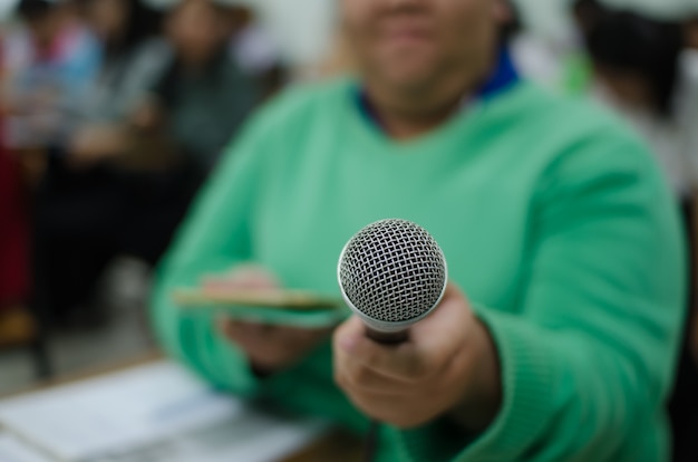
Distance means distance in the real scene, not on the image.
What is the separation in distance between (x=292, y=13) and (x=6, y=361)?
4198 mm

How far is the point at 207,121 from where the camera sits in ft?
8.99

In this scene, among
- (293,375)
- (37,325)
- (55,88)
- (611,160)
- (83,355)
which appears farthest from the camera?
(55,88)

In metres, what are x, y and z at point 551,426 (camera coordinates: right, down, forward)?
(0.14, 0.13, 0.51)

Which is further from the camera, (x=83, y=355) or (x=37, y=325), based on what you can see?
(x=83, y=355)

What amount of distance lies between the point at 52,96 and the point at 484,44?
8.87ft

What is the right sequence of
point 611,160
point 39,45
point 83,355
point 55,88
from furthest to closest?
point 39,45 > point 55,88 > point 83,355 > point 611,160

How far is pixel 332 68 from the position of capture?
2.13 meters

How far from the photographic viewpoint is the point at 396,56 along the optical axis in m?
0.63

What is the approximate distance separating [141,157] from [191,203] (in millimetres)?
236

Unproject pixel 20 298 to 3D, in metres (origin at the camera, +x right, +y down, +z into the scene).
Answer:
(-0.75, 0.15, 1.72)

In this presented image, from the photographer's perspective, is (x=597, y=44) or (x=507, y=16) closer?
(x=507, y=16)

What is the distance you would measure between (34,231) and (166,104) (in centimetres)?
114

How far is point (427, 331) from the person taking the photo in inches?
14.9

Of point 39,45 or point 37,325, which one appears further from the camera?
point 39,45

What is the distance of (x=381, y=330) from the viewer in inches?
13.3

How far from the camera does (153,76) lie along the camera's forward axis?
2.90 m

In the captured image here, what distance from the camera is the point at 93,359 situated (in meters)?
2.35

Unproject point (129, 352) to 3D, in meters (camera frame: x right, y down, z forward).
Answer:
(-0.72, 0.40, 2.47)

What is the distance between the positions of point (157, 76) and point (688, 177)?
6.46ft

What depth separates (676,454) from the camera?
35.5 inches

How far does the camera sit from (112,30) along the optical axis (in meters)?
3.33

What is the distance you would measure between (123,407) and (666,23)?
68.1 inches
